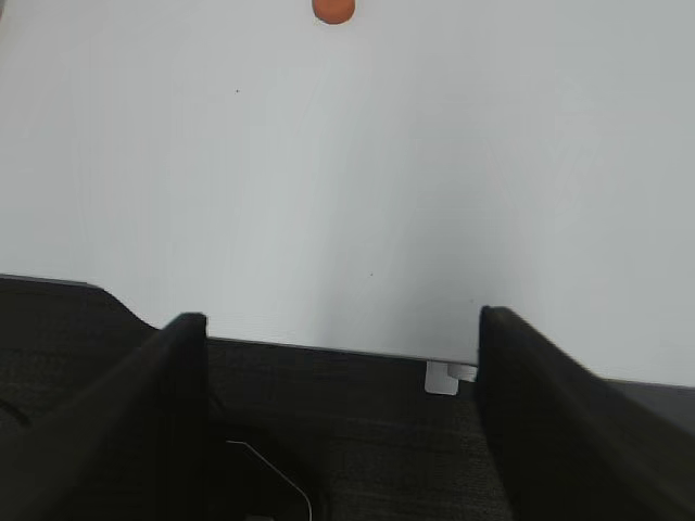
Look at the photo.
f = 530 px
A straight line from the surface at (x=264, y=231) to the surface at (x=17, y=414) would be 42 in long.
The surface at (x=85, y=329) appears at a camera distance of 46 in.
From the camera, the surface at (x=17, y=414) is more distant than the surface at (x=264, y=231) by 30 in.
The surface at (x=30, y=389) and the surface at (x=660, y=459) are 51 in apart.
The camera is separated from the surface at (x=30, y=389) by 44 in.
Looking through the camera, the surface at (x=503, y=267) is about 13 in away.
